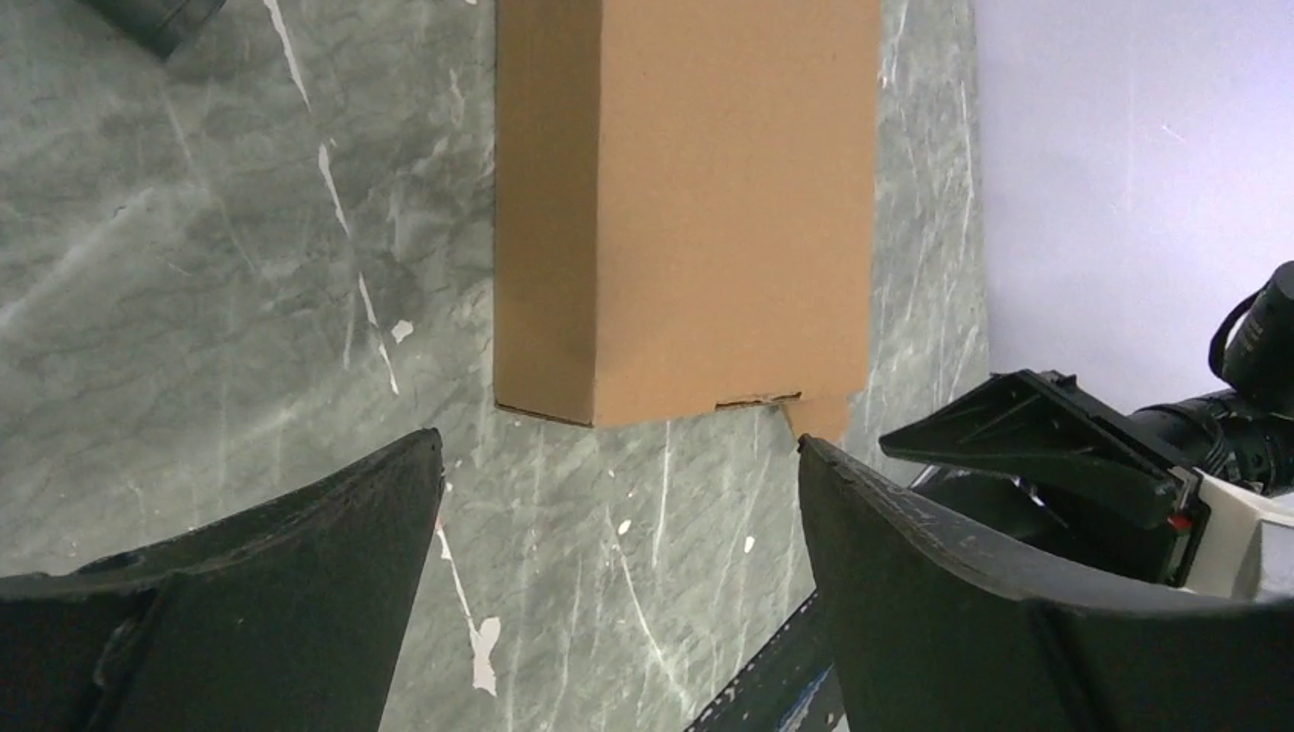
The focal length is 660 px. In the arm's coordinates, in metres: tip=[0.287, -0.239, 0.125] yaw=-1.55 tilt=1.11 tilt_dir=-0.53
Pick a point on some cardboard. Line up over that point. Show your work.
Cardboard: at (685, 148)
Going straight down, the gripper lands at: (393, 413)
Gap right in the image ≈ 0.074 m
Gap up in the image ≈ 0.093 m
Image right, in the arm's axes = (cos(yaw), sin(yaw)) = (cos(-1.55), sin(-1.55)) = (0.021, -1.000)
Image up, in the arm's axes = (-sin(yaw), cos(yaw)) = (1.000, 0.021)
Move = gap right * image right + gap up * image up = 0.074 * (0.021, -1.000) + 0.093 * (1.000, 0.021) = (0.095, -0.072) m
New position = tip + move = (0.287, -0.239) + (0.095, -0.072) = (0.382, -0.311) m
Distance to move = sqrt(0.095^2 + (-0.072)^2) = 0.119 m
Lined up before moving (within 0.02 m)? 0.119 >= 0.02, so no
